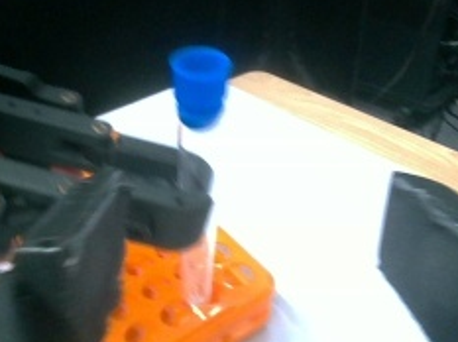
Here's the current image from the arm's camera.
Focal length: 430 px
Depth-wise, which is further back, the blue cap or the orange rack?

The orange rack.

What does the blue cap measure lengthwise? No need to be exact.

Around 2 cm.

